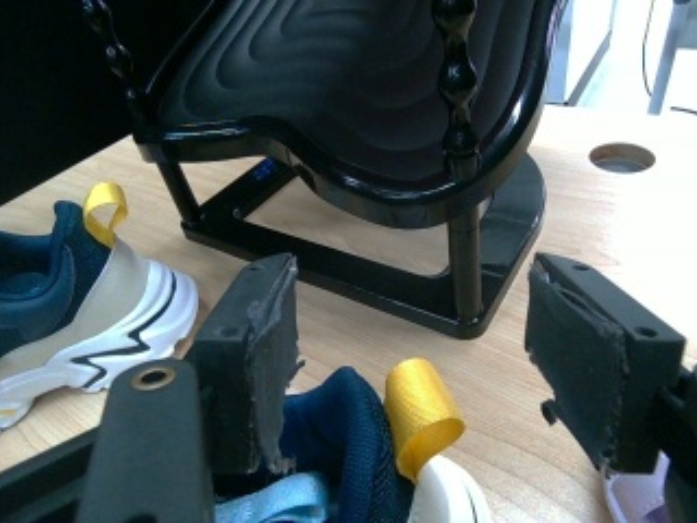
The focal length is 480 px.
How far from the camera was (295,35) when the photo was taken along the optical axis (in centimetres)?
31.9

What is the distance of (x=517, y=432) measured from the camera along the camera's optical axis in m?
0.23

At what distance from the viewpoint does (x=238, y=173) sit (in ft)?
1.57

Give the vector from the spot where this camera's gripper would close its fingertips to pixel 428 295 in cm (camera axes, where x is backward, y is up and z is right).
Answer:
(-17.8, -1.4, 3.5)

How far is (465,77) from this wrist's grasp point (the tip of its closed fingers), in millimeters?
109

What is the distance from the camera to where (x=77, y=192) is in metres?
0.51

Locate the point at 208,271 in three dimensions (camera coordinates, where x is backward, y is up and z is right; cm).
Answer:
(-36.8, -0.7, -10.7)

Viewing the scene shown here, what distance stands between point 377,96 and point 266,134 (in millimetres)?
67

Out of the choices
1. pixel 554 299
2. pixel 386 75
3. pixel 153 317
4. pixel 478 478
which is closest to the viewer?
pixel 554 299

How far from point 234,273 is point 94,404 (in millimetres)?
123

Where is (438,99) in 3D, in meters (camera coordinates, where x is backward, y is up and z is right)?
(-0.242, 0.084, 0.047)

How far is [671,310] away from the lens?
0.854ft

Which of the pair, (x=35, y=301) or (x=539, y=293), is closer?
(x=539, y=293)

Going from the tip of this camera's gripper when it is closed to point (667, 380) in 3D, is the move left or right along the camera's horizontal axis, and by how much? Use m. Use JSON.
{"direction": "right", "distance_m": 0.033}

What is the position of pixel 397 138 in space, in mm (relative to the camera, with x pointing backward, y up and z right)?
(-241, 63, 25)

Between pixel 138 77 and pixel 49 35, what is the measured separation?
3.105 ft

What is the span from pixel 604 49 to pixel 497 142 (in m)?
2.22

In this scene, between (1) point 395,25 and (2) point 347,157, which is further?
(1) point 395,25

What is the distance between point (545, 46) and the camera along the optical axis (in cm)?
22.6

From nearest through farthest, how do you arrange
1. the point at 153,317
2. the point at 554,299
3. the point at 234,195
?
the point at 554,299 < the point at 153,317 < the point at 234,195

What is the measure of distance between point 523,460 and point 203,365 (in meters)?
0.19

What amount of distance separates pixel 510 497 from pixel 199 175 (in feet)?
1.34

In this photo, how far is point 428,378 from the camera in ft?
0.42

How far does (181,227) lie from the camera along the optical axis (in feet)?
1.38

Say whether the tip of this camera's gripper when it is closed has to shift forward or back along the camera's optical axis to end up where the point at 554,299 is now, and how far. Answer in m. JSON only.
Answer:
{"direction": "back", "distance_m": 0.024}

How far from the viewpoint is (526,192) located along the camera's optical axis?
1.141 ft

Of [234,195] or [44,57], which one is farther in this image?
[44,57]
